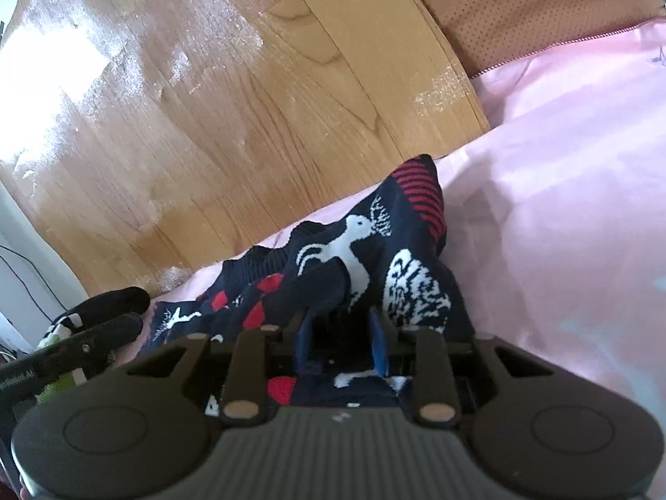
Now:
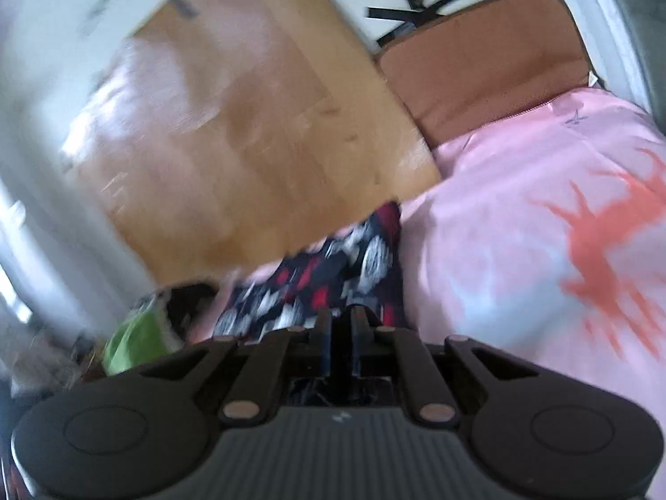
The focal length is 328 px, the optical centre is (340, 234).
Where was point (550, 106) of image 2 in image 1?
[637, 33]
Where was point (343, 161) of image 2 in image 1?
[319, 97]
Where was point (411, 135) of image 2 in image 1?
[437, 53]
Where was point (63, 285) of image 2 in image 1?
out of view
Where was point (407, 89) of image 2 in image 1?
out of view
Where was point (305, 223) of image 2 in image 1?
[261, 201]
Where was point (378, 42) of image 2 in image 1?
out of view
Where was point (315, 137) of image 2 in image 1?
[273, 61]
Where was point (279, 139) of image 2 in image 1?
[214, 69]
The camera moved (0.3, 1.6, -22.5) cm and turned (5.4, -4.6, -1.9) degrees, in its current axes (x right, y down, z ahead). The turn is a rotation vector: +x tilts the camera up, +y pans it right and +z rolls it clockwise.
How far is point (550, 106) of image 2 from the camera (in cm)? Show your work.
Match in image 1: (637, 33)
Lens distortion: too large to triangulate
Depth by eye ≈ 39.9 cm
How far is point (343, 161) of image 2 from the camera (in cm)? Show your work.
Match in image 1: (319, 97)
Lens distortion: too large to triangulate
Depth by eye ≈ 54.5 cm
